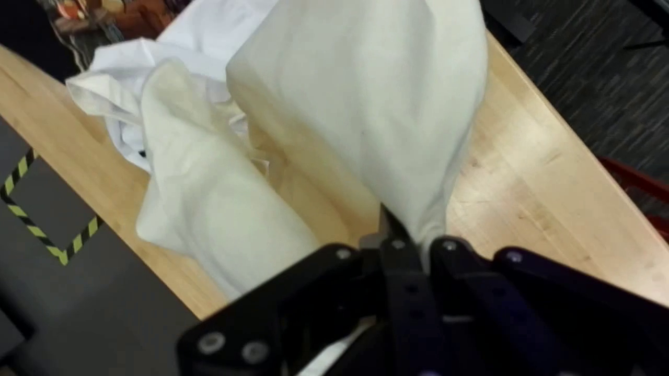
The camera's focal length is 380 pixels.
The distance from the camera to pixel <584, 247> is 48.5 cm.
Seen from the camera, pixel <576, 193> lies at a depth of 46.9 cm.
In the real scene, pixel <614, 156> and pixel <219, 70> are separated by 146.6 cm, point to point.
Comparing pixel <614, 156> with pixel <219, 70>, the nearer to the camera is pixel <219, 70>.
